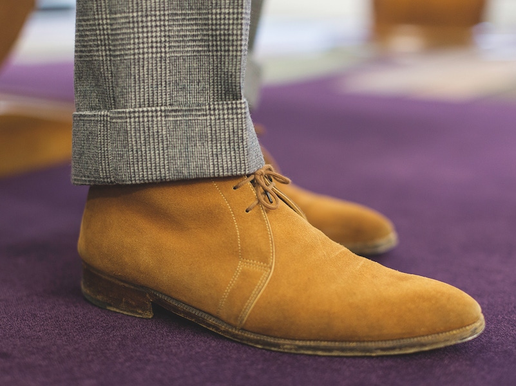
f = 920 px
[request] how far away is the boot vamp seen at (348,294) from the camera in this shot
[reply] Approx. 0.635 m
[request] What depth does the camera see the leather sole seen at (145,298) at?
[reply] Approx. 0.684 m
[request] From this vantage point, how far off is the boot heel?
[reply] Approx. 0.696 m
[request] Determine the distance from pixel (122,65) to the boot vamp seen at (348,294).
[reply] Approx. 0.225 m
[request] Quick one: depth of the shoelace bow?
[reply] Approx. 0.660 m
